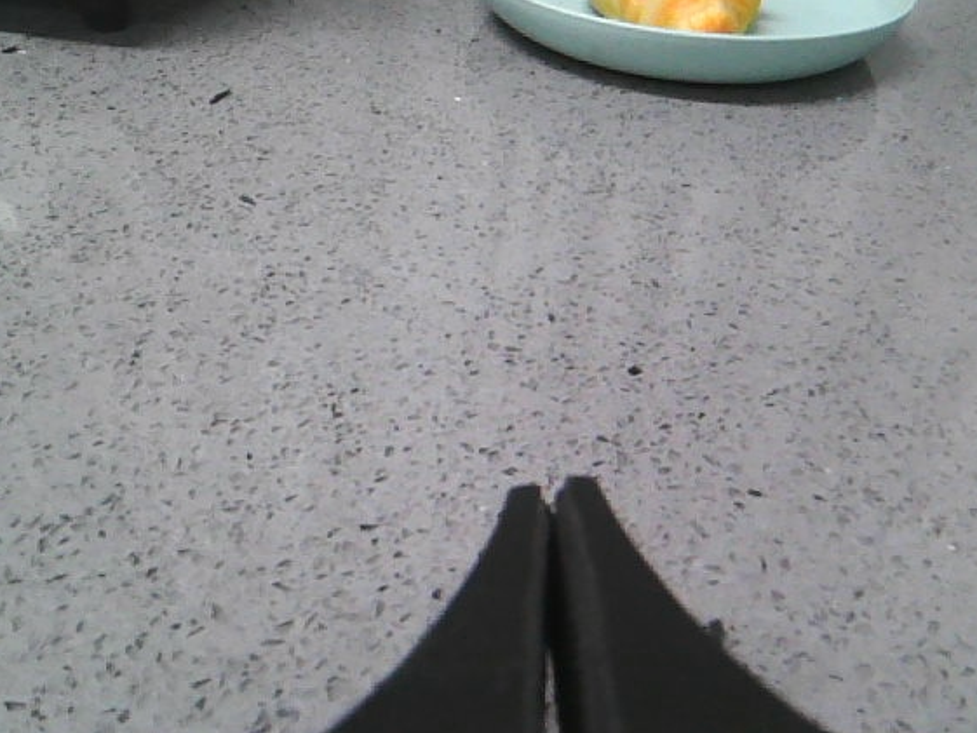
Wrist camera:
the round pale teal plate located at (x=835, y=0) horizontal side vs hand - Right
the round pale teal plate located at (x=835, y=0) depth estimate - 0.422m
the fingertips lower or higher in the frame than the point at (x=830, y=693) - Higher
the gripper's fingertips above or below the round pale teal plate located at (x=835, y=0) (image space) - Below
